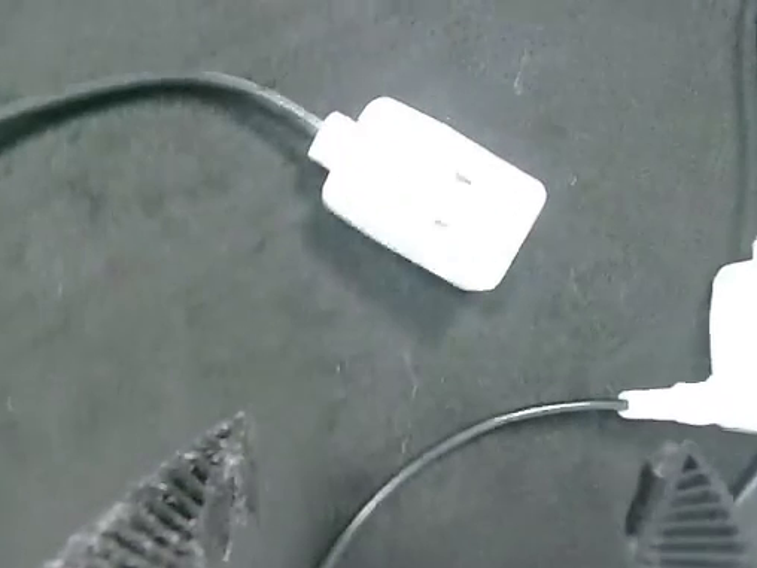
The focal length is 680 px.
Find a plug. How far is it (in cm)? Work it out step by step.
Pixel: (419, 187)
Endpoints: (320, 131), (521, 245)
Apparent span = sqrt((521 - 320)^2 + (245 - 131)^2) = 231 px
Physical span: about 5.9 cm
Depth = focal length * physical span / apparent span = 680 * 5.9 / 231 = 17.4 cm
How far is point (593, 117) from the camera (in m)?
0.194
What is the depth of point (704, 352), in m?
0.205
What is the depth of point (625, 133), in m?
0.196
